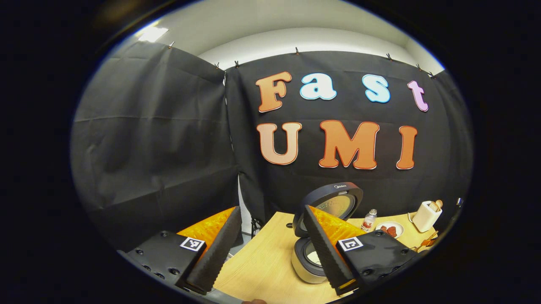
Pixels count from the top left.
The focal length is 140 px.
**What is the distance between the camera and point (369, 194)?**
63.7 cm.

**So how far away from us is point (354, 102) in this picture?**
63.4 cm.

**Which one is more in the foreground, point (238, 114) or point (206, 209)?**
Point (206, 209).

